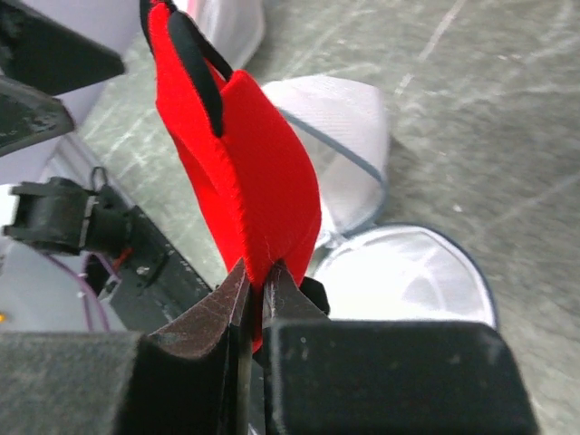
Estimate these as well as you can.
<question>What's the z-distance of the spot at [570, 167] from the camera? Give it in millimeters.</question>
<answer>313</answer>
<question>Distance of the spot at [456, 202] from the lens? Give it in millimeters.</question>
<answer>349</answer>
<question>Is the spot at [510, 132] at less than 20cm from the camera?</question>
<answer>no</answer>
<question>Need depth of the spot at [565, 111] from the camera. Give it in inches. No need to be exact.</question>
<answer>13</answer>
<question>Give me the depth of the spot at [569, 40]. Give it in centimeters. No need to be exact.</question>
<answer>33</answer>
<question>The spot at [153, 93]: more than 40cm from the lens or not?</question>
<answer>yes</answer>
